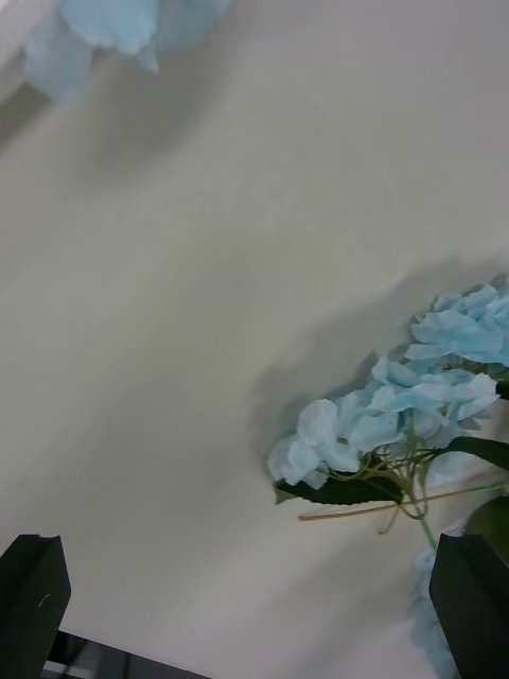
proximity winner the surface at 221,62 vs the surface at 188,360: surface at 221,62
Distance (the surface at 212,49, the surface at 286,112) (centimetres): 5.1
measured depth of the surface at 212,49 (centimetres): 21.2
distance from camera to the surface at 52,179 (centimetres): 21.5
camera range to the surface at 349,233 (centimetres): 27.8
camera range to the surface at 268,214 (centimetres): 25.7
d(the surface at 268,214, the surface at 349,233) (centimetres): 5.9
